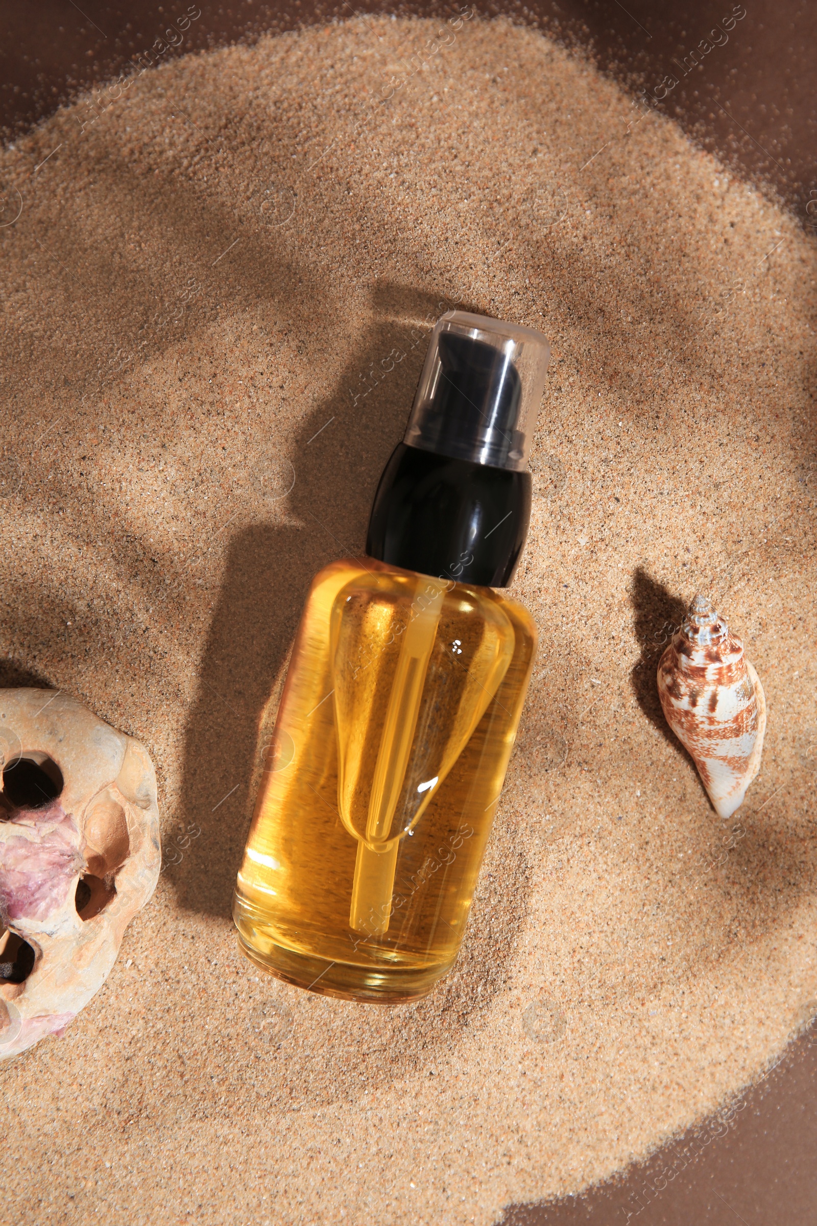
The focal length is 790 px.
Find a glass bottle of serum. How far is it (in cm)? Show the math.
Pixel: (404, 694)
Edges: (326, 993), (498, 322)
Size in pixels = sqrt((498 - 326)^2 + (993 - 322)^2) = 693 px
Physical size: about 12.5 cm
Distance from the camera = focal length * physical size / size in pixels = 790 * 12.5 / 693 = 14.2 cm
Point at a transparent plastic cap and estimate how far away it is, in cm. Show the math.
Pixel: (479, 391)
Edges: (463, 458), (496, 319)
Size in pixels = sqrt((496 - 463)^2 + (458 - 319)^2) = 143 px
Physical size: about 2.4 cm
Distance from the camera = focal length * physical size / size in pixels = 790 * 2.4 / 143 = 13.3 cm
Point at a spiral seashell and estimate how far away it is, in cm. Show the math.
Pixel: (714, 704)
Edges: (692, 601), (731, 814)
Size in pixels = sqrt((731 - 692)^2 + (814 - 601)^2) = 217 px
Physical size: about 4.5 cm
Distance from the camera = focal length * physical size / size in pixels = 790 * 4.5 / 217 = 16.4 cm
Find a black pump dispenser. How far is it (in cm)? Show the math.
Pixel: (464, 456)
Edges: (435, 574), (496, 322)
Size in pixels = sqrt((496 - 435)^2 + (574 - 322)^2) = 259 px
Physical size: about 4.3 cm
Distance from the camera = focal length * physical size / size in pixels = 790 * 4.3 / 259 = 13.1 cm
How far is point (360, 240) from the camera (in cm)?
15.7
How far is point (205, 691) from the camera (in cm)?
16.3
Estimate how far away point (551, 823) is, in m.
0.17
